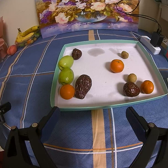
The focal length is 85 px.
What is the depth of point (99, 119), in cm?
16.8
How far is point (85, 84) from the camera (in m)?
0.18
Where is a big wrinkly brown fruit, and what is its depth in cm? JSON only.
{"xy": [83, 88], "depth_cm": 18.0}
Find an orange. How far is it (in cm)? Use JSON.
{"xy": [67, 91], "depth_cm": 17.4}
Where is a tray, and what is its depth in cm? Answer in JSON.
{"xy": [106, 107], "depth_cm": 16.3}
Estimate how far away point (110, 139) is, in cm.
14.1
